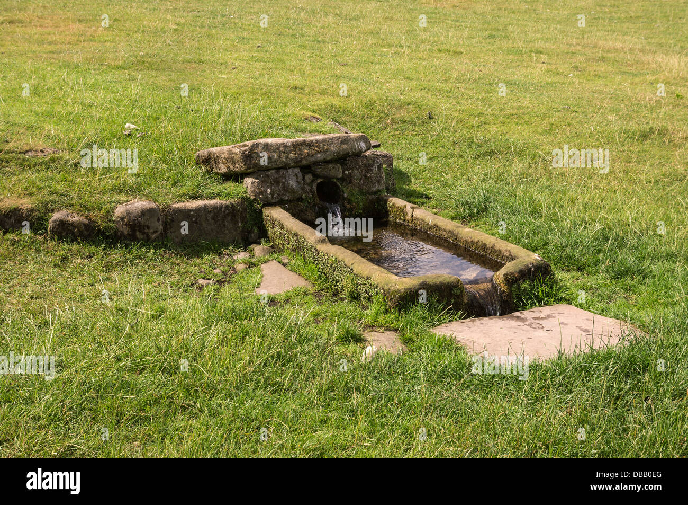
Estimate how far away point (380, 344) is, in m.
4.516
